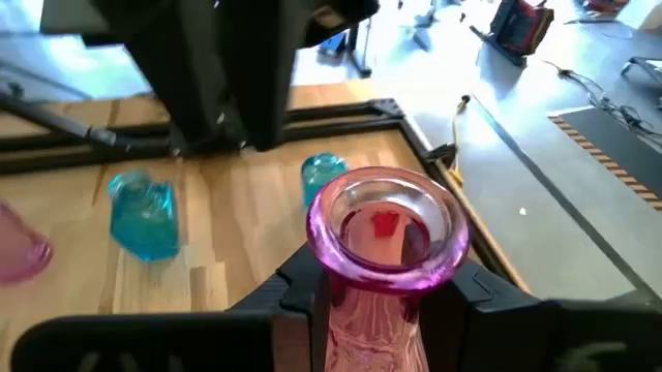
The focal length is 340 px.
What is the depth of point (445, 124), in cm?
220.2
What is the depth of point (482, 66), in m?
2.805
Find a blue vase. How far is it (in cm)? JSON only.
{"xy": [143, 218], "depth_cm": 37.6}
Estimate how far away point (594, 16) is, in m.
3.924
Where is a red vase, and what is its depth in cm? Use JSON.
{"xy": [387, 228], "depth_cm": 8.6}
